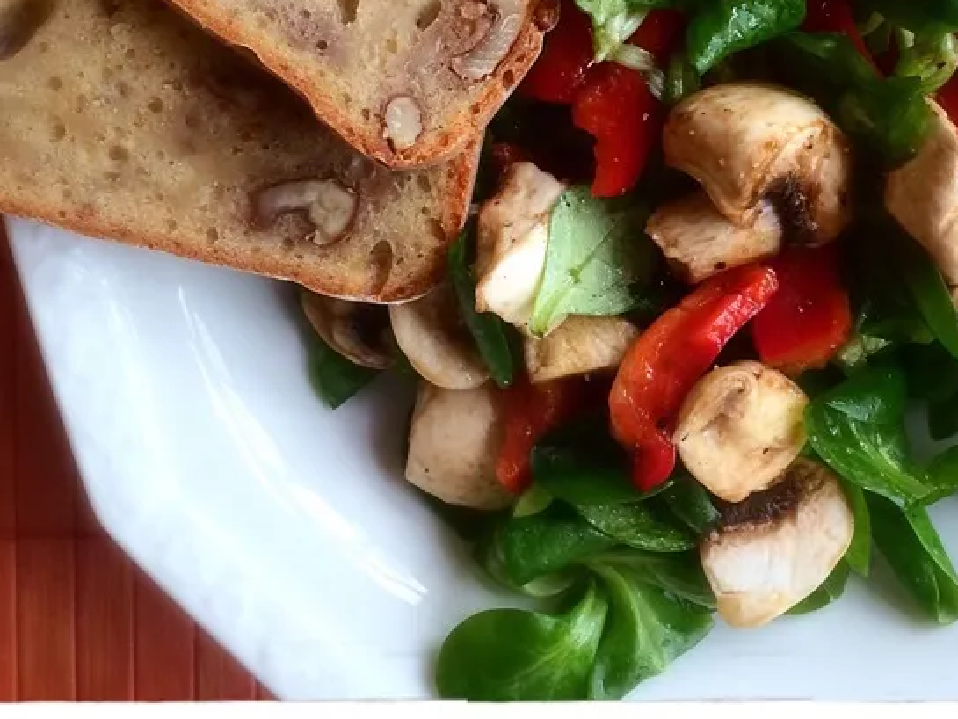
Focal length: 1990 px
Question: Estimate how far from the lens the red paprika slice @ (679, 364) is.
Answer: About 33.2 cm from the camera.

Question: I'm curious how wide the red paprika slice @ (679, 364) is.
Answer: The red paprika slice @ (679, 364): about 1.2 cm.

